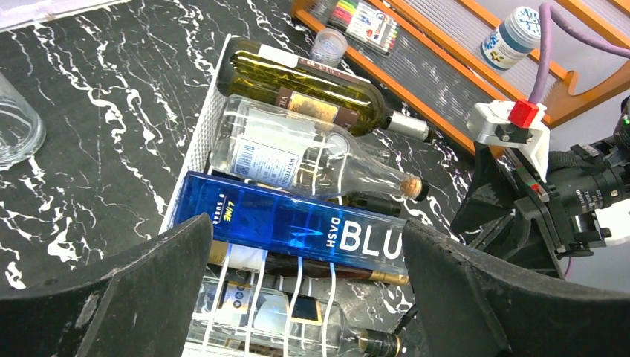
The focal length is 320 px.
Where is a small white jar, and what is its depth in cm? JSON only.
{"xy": [512, 37], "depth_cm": 47.6}
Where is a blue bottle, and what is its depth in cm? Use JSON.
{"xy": [297, 223], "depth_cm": 32.0}
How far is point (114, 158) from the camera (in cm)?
45.8
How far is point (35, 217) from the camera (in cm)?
40.4
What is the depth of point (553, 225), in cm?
27.2
